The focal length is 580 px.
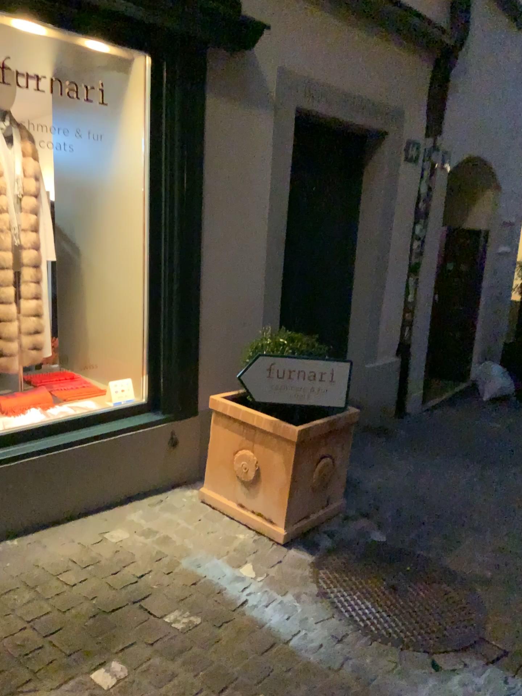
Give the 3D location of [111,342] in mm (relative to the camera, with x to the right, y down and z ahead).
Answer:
(-935, 14, 3637)

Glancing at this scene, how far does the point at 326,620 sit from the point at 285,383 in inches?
38.3

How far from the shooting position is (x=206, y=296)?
317cm

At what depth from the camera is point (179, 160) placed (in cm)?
286

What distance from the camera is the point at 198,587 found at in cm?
224

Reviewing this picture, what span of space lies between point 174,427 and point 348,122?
2331mm

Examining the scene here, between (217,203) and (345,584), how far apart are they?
1981 mm

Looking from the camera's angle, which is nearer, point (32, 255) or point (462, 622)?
point (462, 622)

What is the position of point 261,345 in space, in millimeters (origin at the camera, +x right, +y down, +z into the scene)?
(5, 24, 2832)

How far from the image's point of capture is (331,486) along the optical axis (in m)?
2.89

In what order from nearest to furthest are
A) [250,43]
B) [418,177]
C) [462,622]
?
[462,622]
[250,43]
[418,177]

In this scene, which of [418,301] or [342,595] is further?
[418,301]

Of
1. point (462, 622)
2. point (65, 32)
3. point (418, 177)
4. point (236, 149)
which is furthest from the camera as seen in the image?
point (418, 177)

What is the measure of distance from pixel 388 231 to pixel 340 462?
2.29 meters

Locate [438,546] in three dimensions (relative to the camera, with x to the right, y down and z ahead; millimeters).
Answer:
(866, 1004, 2812)

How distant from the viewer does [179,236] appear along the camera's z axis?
9.63 ft

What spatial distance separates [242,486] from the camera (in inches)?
110

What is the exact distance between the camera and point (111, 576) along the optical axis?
2.24 meters

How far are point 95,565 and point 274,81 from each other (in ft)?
8.65

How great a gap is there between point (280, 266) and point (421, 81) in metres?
2.02

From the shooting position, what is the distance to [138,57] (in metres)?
2.76

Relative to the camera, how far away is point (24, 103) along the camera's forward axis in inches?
108

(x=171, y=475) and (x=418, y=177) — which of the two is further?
(x=418, y=177)
